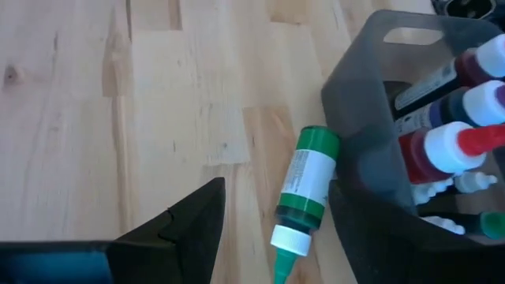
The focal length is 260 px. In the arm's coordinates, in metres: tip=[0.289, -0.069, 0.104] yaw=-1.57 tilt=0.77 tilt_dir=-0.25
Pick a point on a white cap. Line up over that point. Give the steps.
White cap: at (289, 240)
Spot straight below the gripper: (239, 216)
Error right in the image ≈ 0.031 m
Error up in the image ≈ -0.018 m
Image right, in the arm's axes = (cos(yaw), sin(yaw)) = (cos(-1.57), sin(-1.57)) = (0.001, -1.000)
Image up, in the arm's axes = (-sin(yaw), cos(yaw)) = (1.000, 0.001)
Move = error right · image right + error up · image up = 0.031 · (0.001, -1.000) + (-0.018) · (1.000, 0.001) = (-0.018, -0.031) m
Target = tip + move = (0.289, -0.069) + (-0.018, -0.031) = (0.271, -0.100) m
Distance to move = √((-0.018)² + (-0.031)²) = 0.036 m
Lined up before the move (within 0.02 m)? 0.036 ≥ 0.02, so no
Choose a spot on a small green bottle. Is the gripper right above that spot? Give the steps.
Small green bottle: at (311, 170)
Spot straight below the gripper: (239, 216)
Error right in the image ≈ 0.047 m
Error up in the image ≈ 0.030 m
Image right, in the arm's axes = (cos(yaw), sin(yaw)) = (cos(-1.57), sin(-1.57)) = (0.001, -1.000)
Image up, in the arm's axes = (-sin(yaw), cos(yaw)) = (1.000, 0.001)
Move = error right · image right + error up · image up = 0.047 · (0.001, -1.000) + 0.030 · (1.000, 0.001) = (0.030, -0.047) m
Target = tip + move = (0.289, -0.069) + (0.030, -0.047) = (0.319, -0.116) m
Distance to move = √(0.030² + (-0.047)²) = 0.056 m
Lined up (within 0.02 m)? 0.056 ≥ 0.02, so no
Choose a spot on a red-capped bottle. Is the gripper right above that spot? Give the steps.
Red-capped bottle: at (444, 151)
Spot straight below the gripper: (239, 216)
Error right in the image ≈ 0.098 m
Error up in the image ≈ 0.026 m
Image right, in the arm's axes = (cos(yaw), sin(yaw)) = (cos(-1.57), sin(-1.57)) = (0.001, -1.000)
Image up, in the arm's axes = (-sin(yaw), cos(yaw)) = (1.000, 0.001)
Move = error right · image right + error up · image up = 0.098 · (0.001, -1.000) + 0.026 · (1.000, 0.001) = (0.026, -0.098) m
Target = tip + move = (0.289, -0.069) + (0.026, -0.098) = (0.315, -0.167) m
Distance to move = √(0.026² + (-0.098)²) = 0.101 m
Lined up (within 0.02 m)? 0.101 ≥ 0.02, so no
